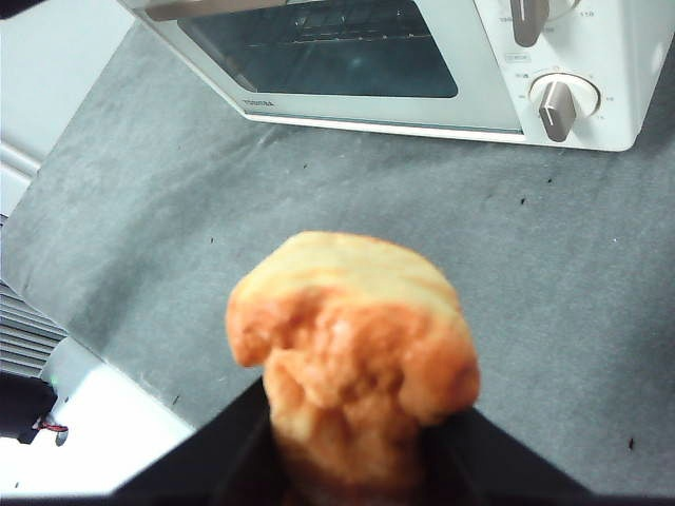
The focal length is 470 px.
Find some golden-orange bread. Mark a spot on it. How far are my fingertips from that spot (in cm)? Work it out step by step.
Where the fingertips would meet: pixel (349, 365), depth: about 12.3 cm
Golden-orange bread: pixel (352, 322), depth: about 7.9 cm
Forward = object depth - fingertip depth = 7.9 - 12.3 = -4.4 cm
Right of the fingertips: about 0.0 cm
Down from the fingertips: about -1.8 cm
Straight-line distance = sqrt(forward^2 + right^2 + down^2) = sqrt((-4.4)^2 + 0.0^2 + (-1.8)^2) = 4.8 cm
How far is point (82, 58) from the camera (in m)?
1.364
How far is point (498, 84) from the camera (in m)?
0.279
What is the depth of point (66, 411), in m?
0.506
